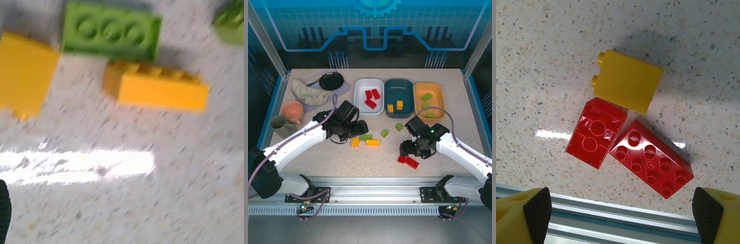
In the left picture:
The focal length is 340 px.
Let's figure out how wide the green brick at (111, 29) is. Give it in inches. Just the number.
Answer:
1.3
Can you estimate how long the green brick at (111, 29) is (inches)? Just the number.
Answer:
2.5
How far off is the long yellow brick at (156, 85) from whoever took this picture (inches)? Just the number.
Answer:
8.3
